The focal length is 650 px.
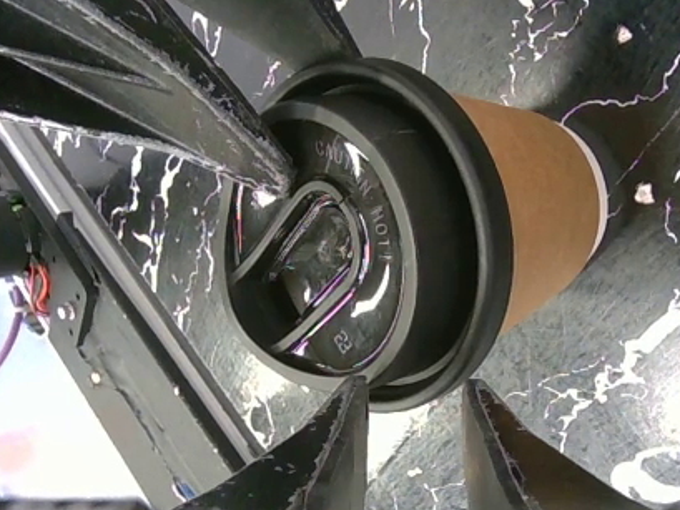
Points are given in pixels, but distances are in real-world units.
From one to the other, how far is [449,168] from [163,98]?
0.06m

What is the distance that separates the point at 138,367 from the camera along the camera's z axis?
472 mm

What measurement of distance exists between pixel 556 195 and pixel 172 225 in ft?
0.93

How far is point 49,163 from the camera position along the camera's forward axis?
519 mm

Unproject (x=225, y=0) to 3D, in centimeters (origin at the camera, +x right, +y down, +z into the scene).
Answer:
(-2.7, -6.2, 16.8)

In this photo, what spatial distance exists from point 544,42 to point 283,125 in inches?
4.19

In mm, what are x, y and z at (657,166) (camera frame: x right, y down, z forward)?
(98, -28, 193)

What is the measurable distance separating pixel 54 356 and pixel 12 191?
140mm

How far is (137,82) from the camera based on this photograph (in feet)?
0.47

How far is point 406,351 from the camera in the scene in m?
0.14

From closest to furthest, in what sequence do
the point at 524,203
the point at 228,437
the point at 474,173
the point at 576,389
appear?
the point at 474,173 < the point at 524,203 < the point at 576,389 < the point at 228,437

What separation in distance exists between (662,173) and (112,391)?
43.3 cm

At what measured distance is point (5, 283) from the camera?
630mm

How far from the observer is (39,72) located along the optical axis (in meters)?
0.16

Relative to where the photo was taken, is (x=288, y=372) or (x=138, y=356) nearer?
(x=288, y=372)

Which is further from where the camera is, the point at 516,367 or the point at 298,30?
the point at 516,367

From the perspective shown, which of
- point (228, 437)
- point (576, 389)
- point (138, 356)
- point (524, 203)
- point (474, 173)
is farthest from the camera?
point (138, 356)

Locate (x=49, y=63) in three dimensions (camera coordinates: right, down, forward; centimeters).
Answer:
(-6.0, -4.0, 14.8)

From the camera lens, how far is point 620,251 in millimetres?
206

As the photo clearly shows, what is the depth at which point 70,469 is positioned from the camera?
611 millimetres

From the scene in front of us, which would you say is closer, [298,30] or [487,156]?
[487,156]

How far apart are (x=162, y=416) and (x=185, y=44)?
1.221 feet

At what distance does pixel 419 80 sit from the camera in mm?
145
